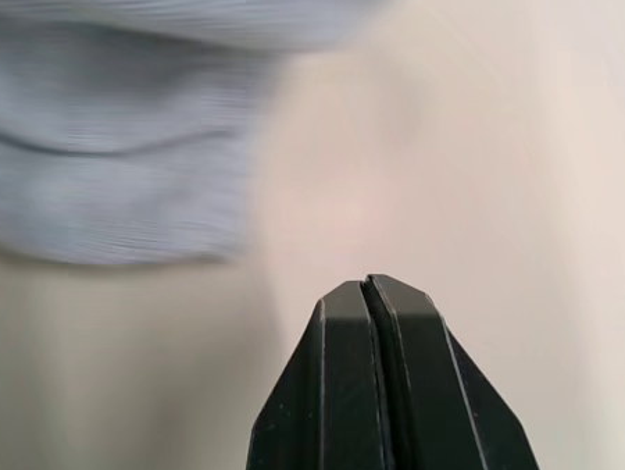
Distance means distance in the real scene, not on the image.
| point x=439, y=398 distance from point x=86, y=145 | 0.10 metres |
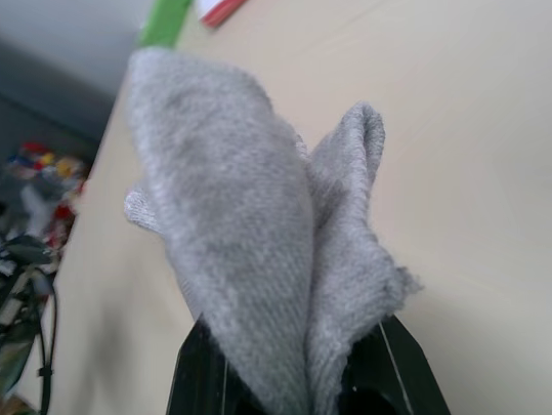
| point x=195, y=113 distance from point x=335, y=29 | 0.31 metres |
